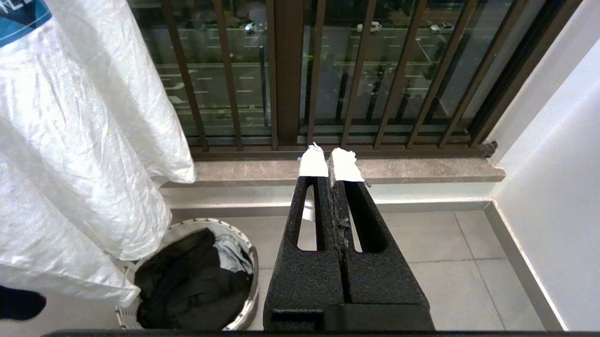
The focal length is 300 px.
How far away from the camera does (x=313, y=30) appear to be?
834mm

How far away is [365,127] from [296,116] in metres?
0.266

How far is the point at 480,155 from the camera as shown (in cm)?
117.5

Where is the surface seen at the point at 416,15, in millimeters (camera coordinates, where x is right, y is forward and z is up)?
(309, 799, 426)

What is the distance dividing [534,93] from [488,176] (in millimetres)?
346

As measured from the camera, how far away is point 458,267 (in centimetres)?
119.7

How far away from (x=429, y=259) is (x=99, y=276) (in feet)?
3.749

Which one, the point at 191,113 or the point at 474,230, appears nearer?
the point at 191,113

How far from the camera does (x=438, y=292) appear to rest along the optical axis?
113.0 centimetres

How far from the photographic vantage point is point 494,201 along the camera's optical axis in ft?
4.246

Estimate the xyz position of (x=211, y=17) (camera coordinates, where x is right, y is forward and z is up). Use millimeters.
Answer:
(-241, 797, 418)

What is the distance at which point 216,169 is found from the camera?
43.64 inches

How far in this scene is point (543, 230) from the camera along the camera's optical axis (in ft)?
3.446

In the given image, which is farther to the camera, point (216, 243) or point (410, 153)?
point (410, 153)

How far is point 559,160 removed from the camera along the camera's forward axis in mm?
957

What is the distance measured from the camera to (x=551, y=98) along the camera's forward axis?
871 millimetres

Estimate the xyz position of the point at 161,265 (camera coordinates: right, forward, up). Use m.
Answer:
(-0.399, 0.857, -0.261)

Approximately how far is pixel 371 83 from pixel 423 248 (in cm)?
71.8

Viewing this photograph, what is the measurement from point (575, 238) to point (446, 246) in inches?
16.64

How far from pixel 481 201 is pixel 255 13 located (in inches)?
46.46
